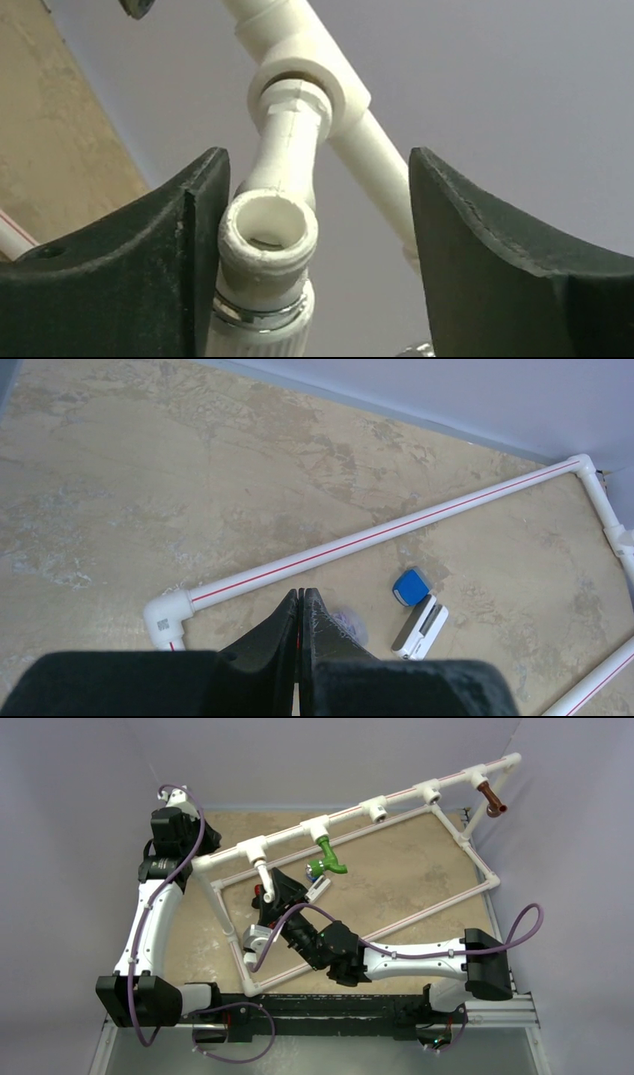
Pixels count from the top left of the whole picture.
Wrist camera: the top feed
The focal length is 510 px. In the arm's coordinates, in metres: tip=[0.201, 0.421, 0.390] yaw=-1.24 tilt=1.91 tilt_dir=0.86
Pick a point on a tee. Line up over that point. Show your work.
Tee: at (306, 65)
Where the gripper would land: (311, 162)
Gap right in the picture ≈ -0.016 m
Gap up in the picture ≈ 0.057 m
Picture right, in the arm's axes = (cos(yaw), sin(yaw)) = (cos(-1.24), sin(-1.24)) = (0.325, -0.946)
Picture up, in the arm's axes = (-sin(yaw), cos(yaw)) = (0.946, 0.325)
Move = gap right × picture right + gap up × picture up = -0.016 × (0.325, -0.946) + 0.057 × (0.946, 0.325) = (0.049, 0.034) m
New position = tip + move = (0.201, 0.421) + (0.049, 0.034) = (0.250, 0.455) m
Distance to move = √(0.049² + 0.034²) = 0.060 m
Already lined up (within 0.02 m)? 0.060 ≥ 0.02, so no
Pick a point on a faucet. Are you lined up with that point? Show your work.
Faucet: at (270, 250)
Where the gripper would land: (311, 162)
Gap right in the picture ≈ -0.001 m
Gap up in the picture ≈ -0.039 m
Picture right, in the arm's axes = (cos(yaw), sin(yaw)) = (cos(-1.24), sin(-1.24)) = (0.325, -0.946)
Picture up, in the arm's axes = (-sin(yaw), cos(yaw)) = (0.946, 0.325)
Move = gap right × picture right + gap up × picture up = -0.001 × (0.325, -0.946) + (-0.039) × (0.946, 0.325) = (-0.037, -0.012) m
New position = tip + move = (0.201, 0.421) + (-0.037, -0.012) = (0.164, 0.409) m
Distance to move = √((-0.037)² + (-0.012)²) = 0.039 m
Lined up (within 0.02 m)? 0.039 ≥ 0.02, so no
